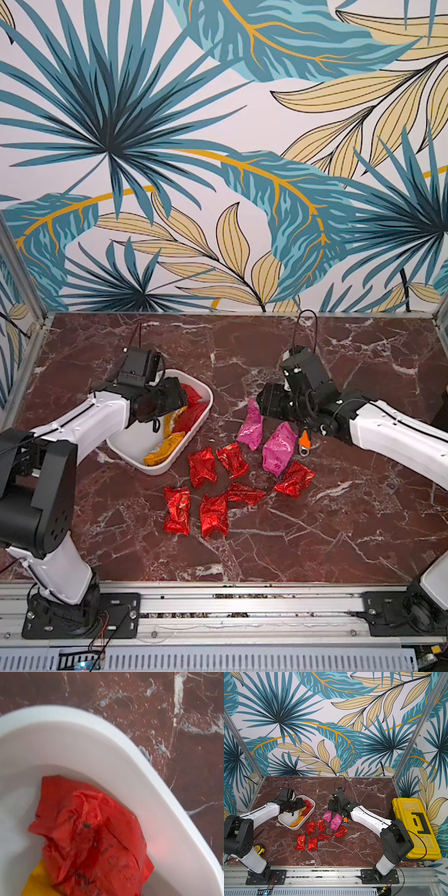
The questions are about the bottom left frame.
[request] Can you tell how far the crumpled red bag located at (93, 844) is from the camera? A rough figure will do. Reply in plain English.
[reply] Looking through the camera, the crumpled red bag located at (93, 844) is about 0.13 m away.
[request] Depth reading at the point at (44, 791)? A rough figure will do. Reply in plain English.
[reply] The camera's distance to the point at (44, 791) comes out to 0.14 m.
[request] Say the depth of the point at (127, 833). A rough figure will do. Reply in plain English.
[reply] From where the picture was taken, the point at (127, 833) is about 0.13 m away.
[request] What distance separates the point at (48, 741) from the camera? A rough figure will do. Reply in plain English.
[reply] As far as I can tell, the point at (48, 741) is 0.11 m from the camera.
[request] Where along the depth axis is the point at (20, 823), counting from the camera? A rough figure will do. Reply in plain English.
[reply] The distance between the lens and the point at (20, 823) is 0.14 m.
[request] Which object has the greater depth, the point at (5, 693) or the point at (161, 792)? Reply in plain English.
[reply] Of the point at (5, 693) and the point at (161, 792), the camera is farther from the point at (5, 693).
